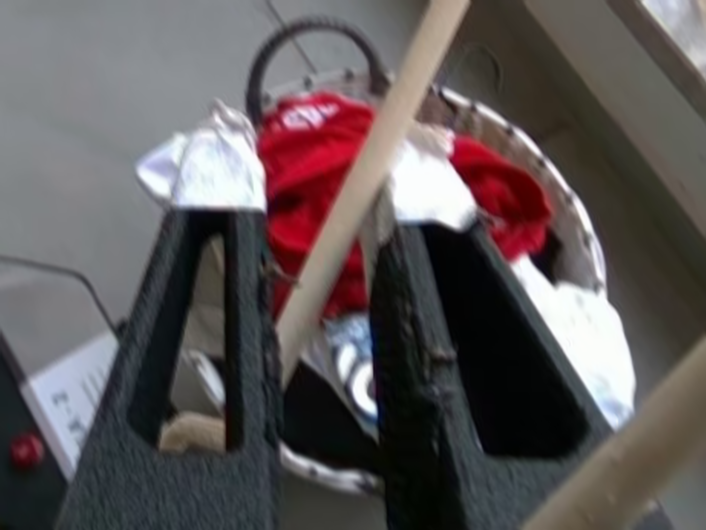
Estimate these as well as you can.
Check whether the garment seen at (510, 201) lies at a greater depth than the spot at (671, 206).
No
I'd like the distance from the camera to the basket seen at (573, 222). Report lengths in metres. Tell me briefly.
I'd estimate 0.9 meters.
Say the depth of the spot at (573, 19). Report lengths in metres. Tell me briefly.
Depth: 1.1 meters.
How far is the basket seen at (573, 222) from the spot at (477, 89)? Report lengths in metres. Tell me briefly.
Estimated: 0.5 meters.
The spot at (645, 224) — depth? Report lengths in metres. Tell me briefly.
About 1.2 meters.
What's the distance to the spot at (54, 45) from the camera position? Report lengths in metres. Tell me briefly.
It's about 1.3 meters away.
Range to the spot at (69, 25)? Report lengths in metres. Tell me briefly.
About 1.3 meters.
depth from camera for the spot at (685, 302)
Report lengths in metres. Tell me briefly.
Roughly 1.2 meters.
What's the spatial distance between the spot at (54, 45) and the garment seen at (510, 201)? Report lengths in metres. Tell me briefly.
Best guess: 0.7 meters.
